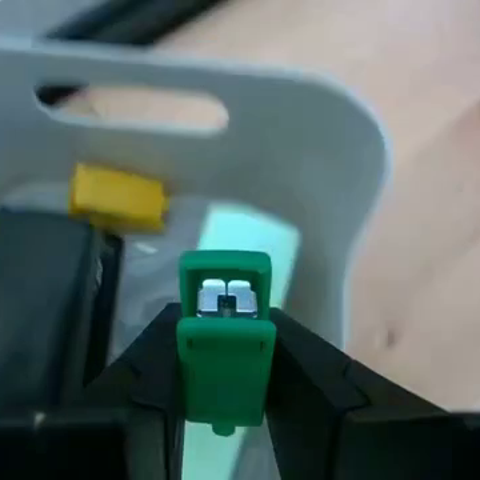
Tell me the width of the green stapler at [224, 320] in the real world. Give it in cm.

1.7 centimetres

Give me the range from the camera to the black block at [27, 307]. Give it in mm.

117 millimetres

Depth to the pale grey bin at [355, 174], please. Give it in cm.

11.8 centimetres

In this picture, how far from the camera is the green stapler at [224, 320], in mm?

76 millimetres

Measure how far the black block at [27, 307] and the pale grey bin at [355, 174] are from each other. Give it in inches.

3.8 inches

